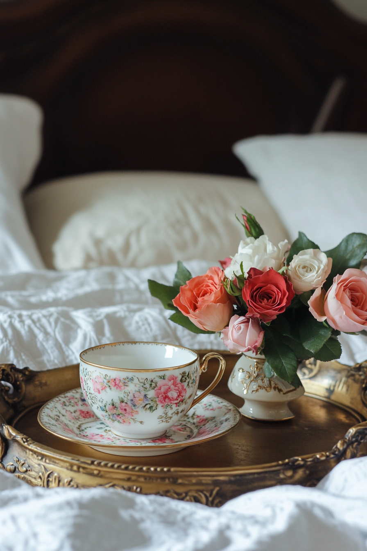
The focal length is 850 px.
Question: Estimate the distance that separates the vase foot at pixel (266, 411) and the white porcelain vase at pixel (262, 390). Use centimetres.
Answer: 1.9 cm

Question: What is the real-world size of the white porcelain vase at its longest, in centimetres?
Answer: 6.6 cm

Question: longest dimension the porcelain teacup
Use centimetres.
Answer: 10.4 cm

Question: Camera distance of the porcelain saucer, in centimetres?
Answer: 64.4 cm

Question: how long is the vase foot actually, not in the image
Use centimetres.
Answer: 4.6 cm

